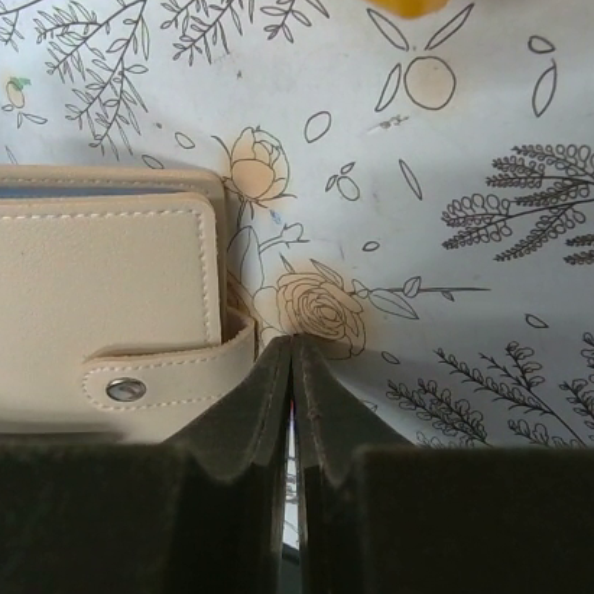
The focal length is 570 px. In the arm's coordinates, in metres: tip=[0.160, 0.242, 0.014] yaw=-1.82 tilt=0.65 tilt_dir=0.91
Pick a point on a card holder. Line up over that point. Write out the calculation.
Card holder: at (67, 291)
Going straight down, the gripper lands at: (299, 343)
Offset right in the picture ≈ -0.039 m
Offset up in the picture ≈ 0.024 m
Picture right, in the arm's axes = (cos(yaw), sin(yaw)) = (cos(-1.82), sin(-1.82)) = (-0.247, -0.969)
Picture up, in the arm's axes = (-sin(yaw), cos(yaw)) = (0.969, -0.247)
Move = offset right × picture right + offset up × picture up = -0.039 × (-0.247, -0.969) + 0.024 × (0.969, -0.247) = (0.033, 0.032) m
Target = tip + move = (0.160, 0.242) + (0.033, 0.032) = (0.193, 0.274) m
Distance to move = √(0.033² + 0.032²) = 0.046 m
Lined up before the move (within 0.02 m)? 0.046 ≥ 0.02, so no
